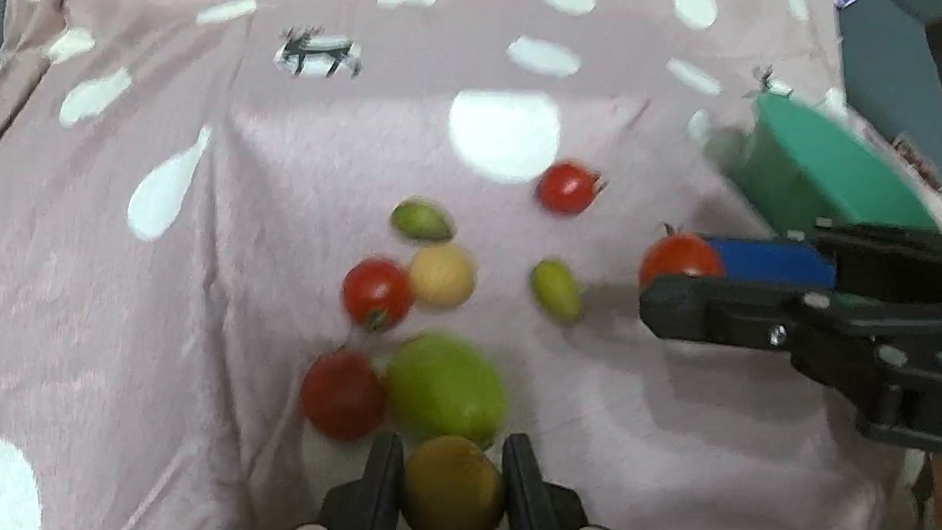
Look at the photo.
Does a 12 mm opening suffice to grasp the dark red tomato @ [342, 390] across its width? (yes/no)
no

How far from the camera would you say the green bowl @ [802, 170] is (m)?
around 0.188 m

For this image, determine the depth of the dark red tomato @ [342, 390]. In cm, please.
around 14.3 cm

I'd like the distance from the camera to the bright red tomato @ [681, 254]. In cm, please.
around 12.6 cm

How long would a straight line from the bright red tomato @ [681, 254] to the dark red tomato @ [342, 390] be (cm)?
around 11.0 cm

